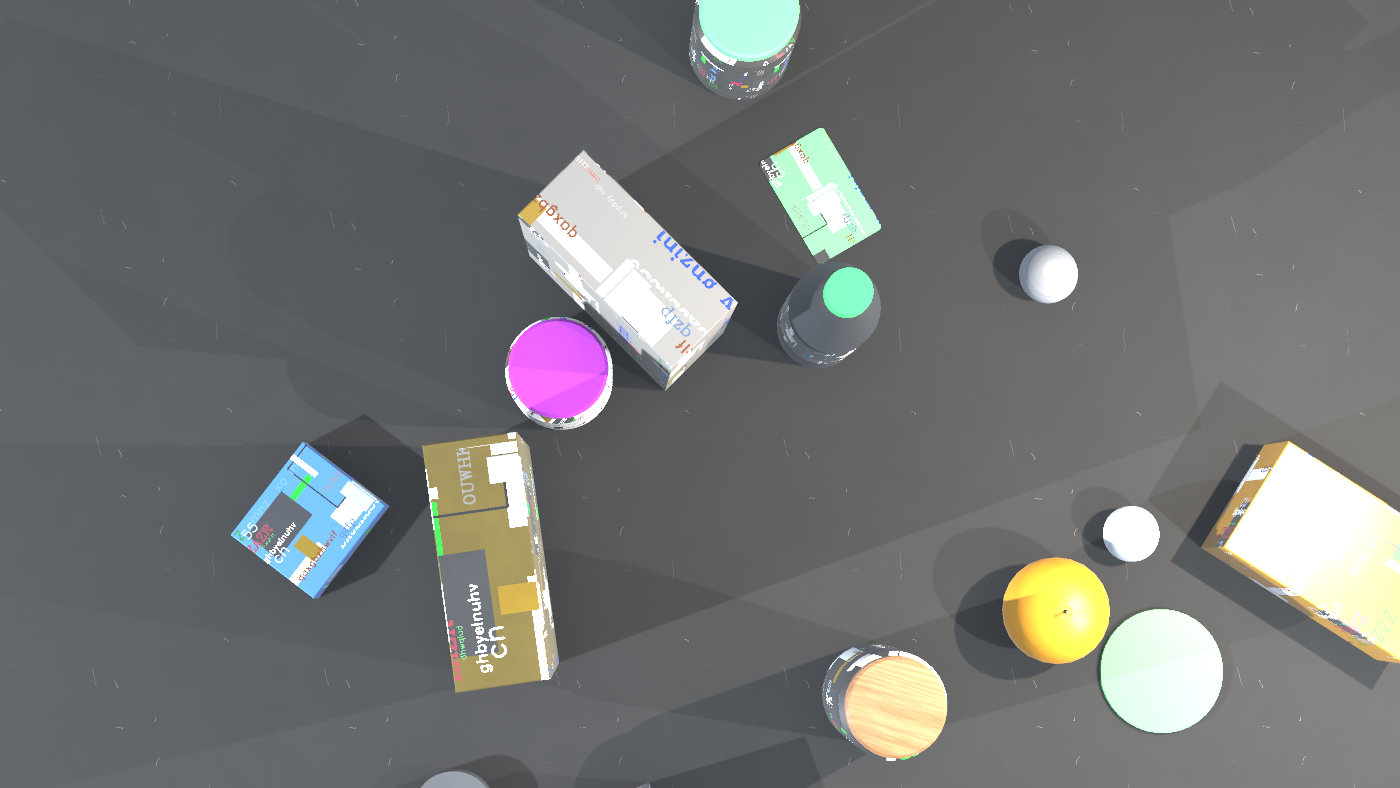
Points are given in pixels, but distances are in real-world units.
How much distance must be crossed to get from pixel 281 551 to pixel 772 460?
35.3 centimetres

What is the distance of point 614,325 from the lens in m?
1.578

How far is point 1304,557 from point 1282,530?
2.4 cm

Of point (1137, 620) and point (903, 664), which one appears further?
point (1137, 620)

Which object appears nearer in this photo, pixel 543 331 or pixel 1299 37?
pixel 543 331

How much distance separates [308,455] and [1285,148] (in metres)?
0.740

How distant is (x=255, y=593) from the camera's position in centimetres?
167.1

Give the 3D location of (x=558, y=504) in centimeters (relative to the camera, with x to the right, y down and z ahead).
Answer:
(-10.1, 7.9, 168.3)

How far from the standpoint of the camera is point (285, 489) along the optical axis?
1.649 metres

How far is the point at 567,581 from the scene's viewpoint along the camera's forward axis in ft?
5.509

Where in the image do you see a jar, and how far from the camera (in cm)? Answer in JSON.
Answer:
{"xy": [885, 701], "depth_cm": 152.9}

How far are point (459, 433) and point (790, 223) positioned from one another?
0.282 m

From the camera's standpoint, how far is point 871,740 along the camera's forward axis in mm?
1527

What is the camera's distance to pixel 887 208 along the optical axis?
5.594 ft

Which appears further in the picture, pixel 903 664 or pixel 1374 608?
pixel 1374 608

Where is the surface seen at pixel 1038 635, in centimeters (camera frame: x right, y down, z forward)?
(23.4, 16.7, 162.6)

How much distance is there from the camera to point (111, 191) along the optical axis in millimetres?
1686

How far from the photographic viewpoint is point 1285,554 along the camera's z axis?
5.358ft
